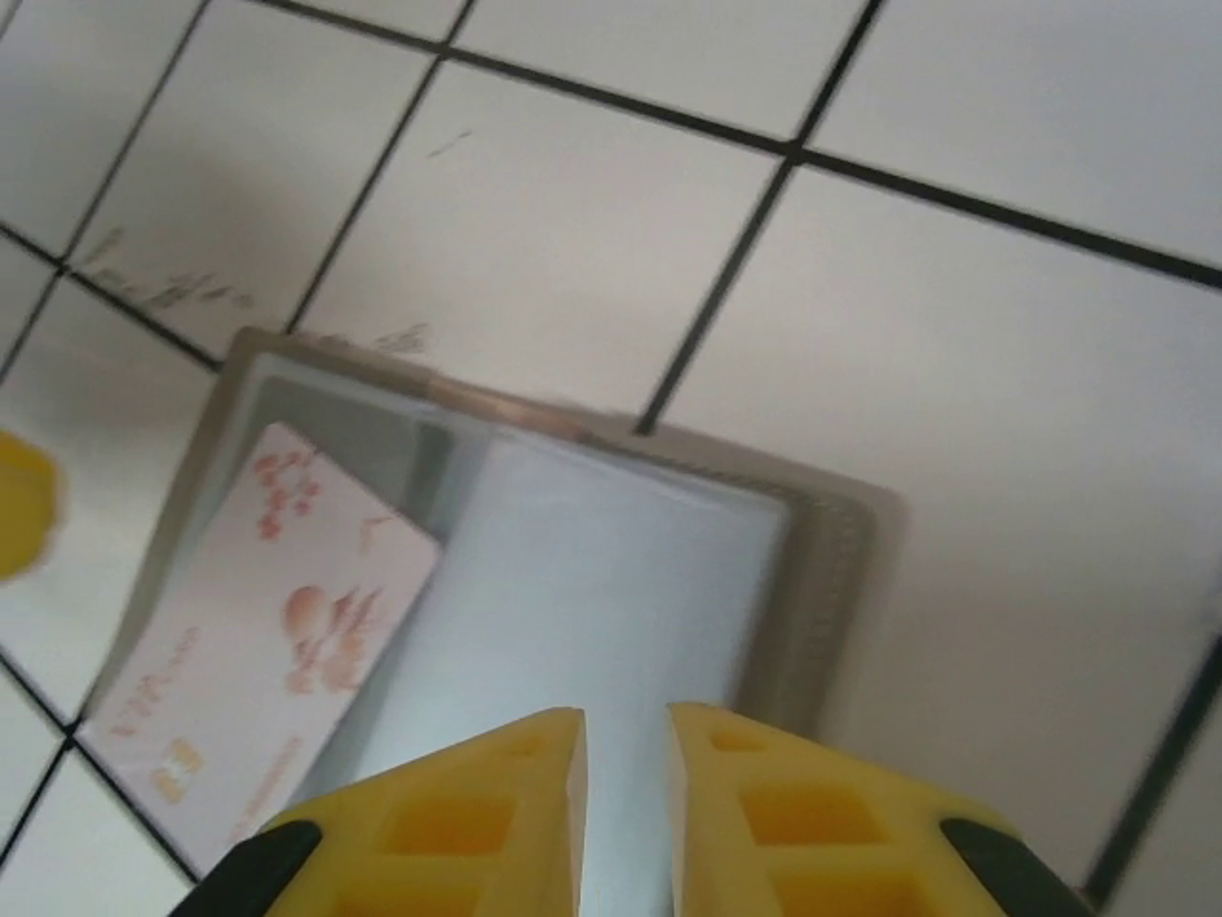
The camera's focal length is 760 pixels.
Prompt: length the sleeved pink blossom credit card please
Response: 88 mm

